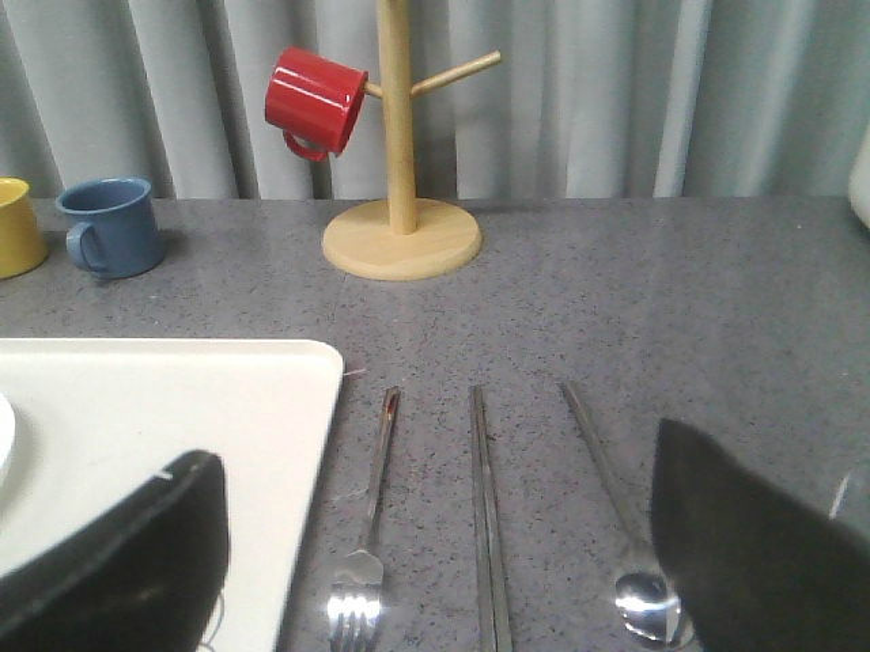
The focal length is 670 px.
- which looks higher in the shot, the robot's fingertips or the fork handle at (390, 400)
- The fork handle at (390, 400)
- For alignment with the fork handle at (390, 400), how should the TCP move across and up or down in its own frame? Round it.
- 3cm left, 14cm down
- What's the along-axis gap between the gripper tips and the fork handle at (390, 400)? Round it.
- Roughly 30cm
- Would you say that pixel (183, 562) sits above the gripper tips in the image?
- No
